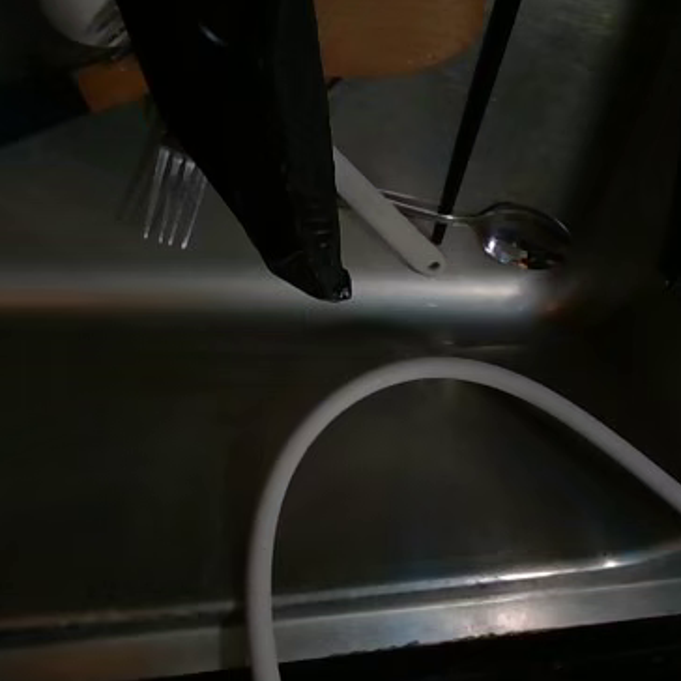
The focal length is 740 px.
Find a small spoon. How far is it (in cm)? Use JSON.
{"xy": [519, 234], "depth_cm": 44.2}
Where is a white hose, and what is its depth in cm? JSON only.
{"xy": [427, 369], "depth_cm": 38.2}
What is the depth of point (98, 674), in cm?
29.8
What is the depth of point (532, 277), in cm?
45.4
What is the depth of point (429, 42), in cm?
34.8
